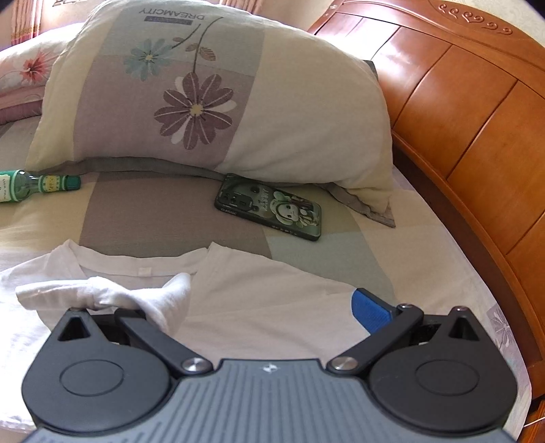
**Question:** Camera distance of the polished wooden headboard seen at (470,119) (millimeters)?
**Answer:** 458 mm.

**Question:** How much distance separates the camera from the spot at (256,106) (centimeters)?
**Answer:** 31.8 cm.

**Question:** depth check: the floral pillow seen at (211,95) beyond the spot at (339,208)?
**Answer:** No.

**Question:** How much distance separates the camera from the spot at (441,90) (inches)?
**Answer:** 20.8 in.

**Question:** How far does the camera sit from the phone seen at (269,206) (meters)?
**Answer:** 0.368 m.

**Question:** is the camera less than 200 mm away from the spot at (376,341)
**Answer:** Yes.

